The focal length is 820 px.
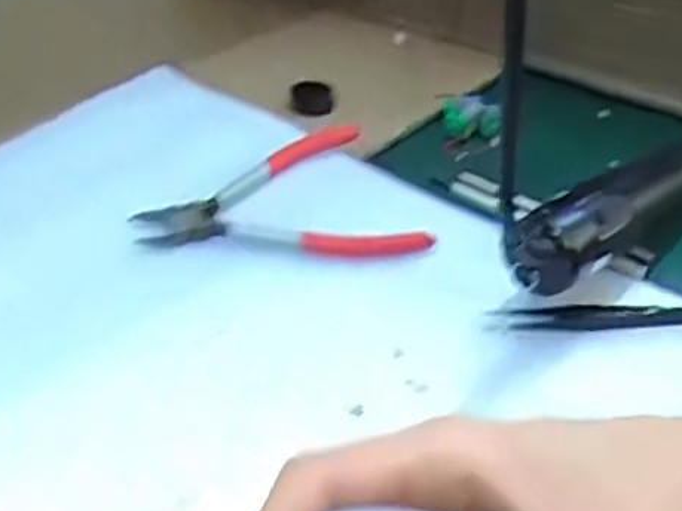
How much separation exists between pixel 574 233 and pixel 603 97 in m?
0.28

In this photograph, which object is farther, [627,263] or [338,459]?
[627,263]

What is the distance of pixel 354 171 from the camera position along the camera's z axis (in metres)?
0.47

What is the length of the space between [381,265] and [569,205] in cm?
10.1

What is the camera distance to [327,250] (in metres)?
0.42

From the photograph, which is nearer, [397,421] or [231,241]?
[397,421]

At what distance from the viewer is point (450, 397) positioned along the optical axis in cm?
34.4

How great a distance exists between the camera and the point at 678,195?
0.44m

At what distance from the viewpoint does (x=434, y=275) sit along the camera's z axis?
1.313 feet

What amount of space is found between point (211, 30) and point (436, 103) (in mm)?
331

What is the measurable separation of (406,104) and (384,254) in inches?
9.61

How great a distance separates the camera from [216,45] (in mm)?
849

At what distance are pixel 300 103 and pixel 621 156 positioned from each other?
213 millimetres

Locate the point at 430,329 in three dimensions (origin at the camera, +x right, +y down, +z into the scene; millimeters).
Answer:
(40, 33, 367)

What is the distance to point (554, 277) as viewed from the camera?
1.157 ft

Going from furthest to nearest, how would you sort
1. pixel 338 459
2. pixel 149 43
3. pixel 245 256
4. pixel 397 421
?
pixel 149 43 → pixel 245 256 → pixel 397 421 → pixel 338 459

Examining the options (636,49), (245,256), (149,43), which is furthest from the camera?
(149,43)

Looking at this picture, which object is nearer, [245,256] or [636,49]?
[245,256]

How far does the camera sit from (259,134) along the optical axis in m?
0.49

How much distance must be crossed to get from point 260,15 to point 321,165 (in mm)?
357

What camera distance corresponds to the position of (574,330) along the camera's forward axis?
0.38 meters

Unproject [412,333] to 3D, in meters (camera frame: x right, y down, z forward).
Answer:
(0.032, 0.034, 0.364)

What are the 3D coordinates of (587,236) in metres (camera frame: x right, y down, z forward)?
(0.106, -0.008, 0.355)
